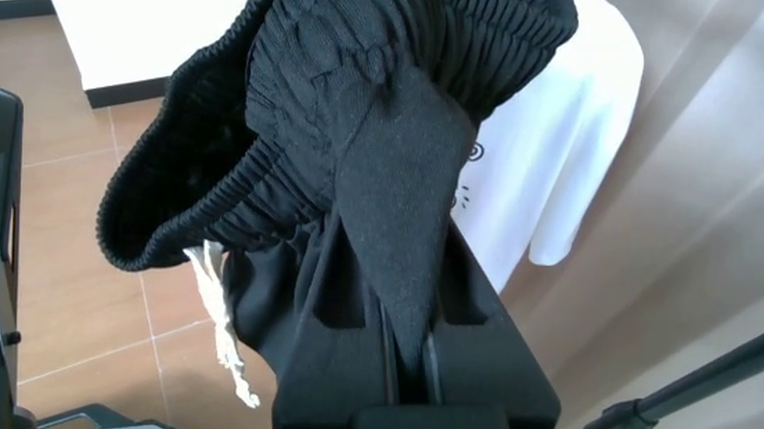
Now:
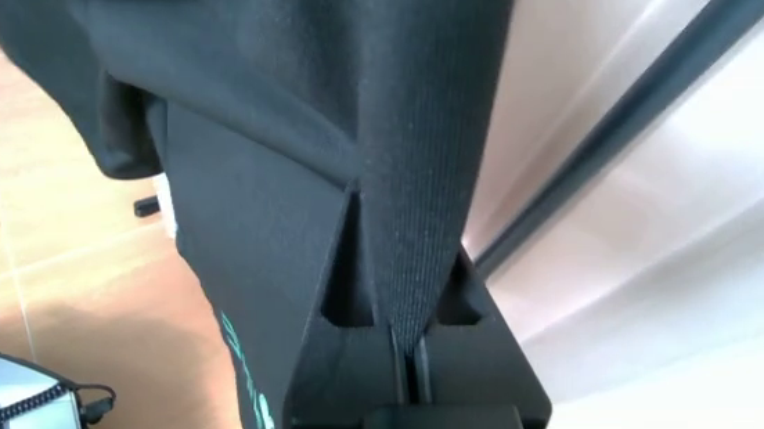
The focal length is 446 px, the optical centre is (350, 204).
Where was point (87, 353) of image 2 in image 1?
[214, 421]
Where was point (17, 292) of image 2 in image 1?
[155, 359]
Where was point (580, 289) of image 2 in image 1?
[722, 401]
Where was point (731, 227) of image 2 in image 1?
out of view
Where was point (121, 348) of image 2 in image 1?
[242, 418]
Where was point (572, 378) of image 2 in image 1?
out of view
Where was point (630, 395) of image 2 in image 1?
out of view
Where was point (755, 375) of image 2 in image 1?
out of view
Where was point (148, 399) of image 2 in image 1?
out of view
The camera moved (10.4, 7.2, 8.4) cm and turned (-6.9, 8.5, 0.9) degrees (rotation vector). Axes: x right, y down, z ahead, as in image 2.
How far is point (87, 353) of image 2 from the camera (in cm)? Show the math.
In image 1: (214, 421)
Lens distortion: small
With the camera's turn undone = (214, 421) rotated by (6.9, -8.5, -0.9) degrees = (150, 371)
Shift in x = 150 - 87 = 63 px
Pixels from centre = 150 - 350 = -200 px
Depth = (focal length · move right - pixels from centre · move ahead) / shift = (446 · 10.4 - (-200) · 8.4) / 63 = (4638.4 - (-1680)) / 63 = 6318.4 / 63 = 100.3 cm
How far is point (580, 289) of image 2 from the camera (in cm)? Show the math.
In image 1: (722, 401)
Lens distortion: too large to triangulate
Estimated depth ≈ 67.8 cm
